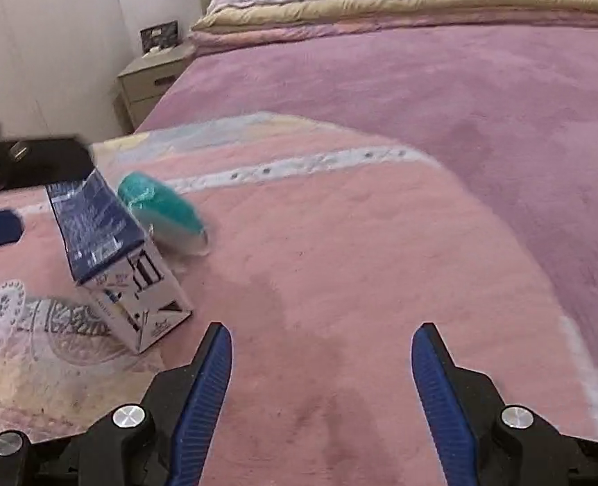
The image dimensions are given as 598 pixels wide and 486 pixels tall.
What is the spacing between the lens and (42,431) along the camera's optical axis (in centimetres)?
16.6

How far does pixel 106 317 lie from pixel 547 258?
0.443 meters

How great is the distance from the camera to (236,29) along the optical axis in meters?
1.327

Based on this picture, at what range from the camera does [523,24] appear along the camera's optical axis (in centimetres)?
121.3

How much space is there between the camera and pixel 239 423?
161 mm

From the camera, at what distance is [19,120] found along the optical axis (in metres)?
1.249

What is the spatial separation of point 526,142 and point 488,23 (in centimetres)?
91.4

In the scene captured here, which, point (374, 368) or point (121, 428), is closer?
point (121, 428)

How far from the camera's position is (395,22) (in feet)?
4.168

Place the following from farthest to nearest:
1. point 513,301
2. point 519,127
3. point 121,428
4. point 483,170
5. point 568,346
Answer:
1. point 519,127
2. point 483,170
3. point 513,301
4. point 568,346
5. point 121,428

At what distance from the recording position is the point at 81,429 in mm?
164

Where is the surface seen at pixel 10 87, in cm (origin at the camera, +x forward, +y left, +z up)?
(118.1, 103.3, 53.7)

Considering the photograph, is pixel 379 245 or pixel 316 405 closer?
pixel 316 405

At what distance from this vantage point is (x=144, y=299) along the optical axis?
0.186 meters

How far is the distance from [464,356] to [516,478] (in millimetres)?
105

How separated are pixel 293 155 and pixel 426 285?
0.459 feet

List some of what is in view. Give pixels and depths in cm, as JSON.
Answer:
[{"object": "carton", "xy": [117, 259], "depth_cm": 16.9}, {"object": "purple-covered bed", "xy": [534, 114], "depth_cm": 68.7}]

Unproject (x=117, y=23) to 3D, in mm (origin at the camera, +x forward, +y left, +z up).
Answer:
(1921, 990, 1158)
